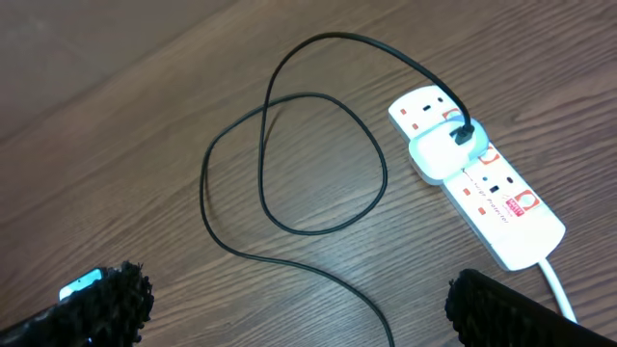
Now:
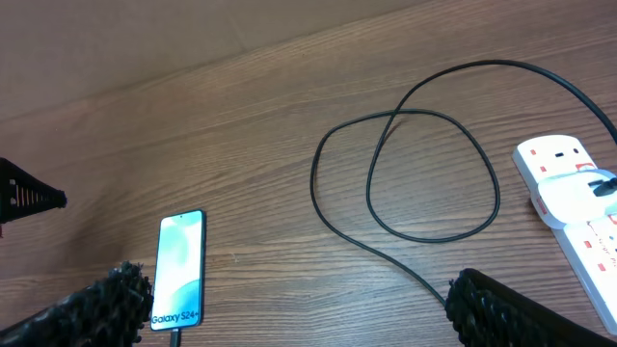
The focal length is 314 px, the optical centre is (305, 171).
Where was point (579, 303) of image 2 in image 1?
[474, 249]
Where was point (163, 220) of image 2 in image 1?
[61, 291]
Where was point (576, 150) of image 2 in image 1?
[440, 99]
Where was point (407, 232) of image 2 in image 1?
[308, 228]
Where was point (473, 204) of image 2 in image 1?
[364, 180]
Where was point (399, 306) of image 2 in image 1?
[317, 307]
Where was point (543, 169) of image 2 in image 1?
[415, 126]
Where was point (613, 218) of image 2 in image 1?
[483, 159]
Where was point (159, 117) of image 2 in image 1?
[32, 175]
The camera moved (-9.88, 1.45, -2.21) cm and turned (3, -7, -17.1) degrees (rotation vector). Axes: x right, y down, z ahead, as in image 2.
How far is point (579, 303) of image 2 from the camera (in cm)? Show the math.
In image 1: (474, 249)
Lens distortion: small
With the camera's turn undone = (474, 249) rotated by (-3, 7, 17.1) degrees = (494, 330)
Parallax in x = 494 − 579 = -85 px
Pixels from centre = 494 − 305 = 189 px
Depth = (focal length × move right − pixels from centre × move ahead) ÷ parallax = (314 × (-9.88) − 189 × (-2.21)) ÷ (-85) = (-3102.32 − (-417.69)) ÷ (-85) = -2684.63 ÷ (-85) = 31.6 cm
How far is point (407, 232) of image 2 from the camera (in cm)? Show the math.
In image 1: (308, 228)
Lens distortion: small
With the camera's turn undone = (308, 228) rotated by (-3, 7, 17.1) degrees = (327, 249)
Parallax in x = 327 − 407 = -80 px
Pixels from centre = 327 − 305 = 22 px
Depth = (focal length × move right − pixels from centre × move ahead) ÷ parallax = (314 × (-9.88) − 22 × (-2.21)) ÷ (-80) = (-3102.32 − (-48.62)) ÷ (-80) = -3053.7 ÷ (-80) = 38.2 cm
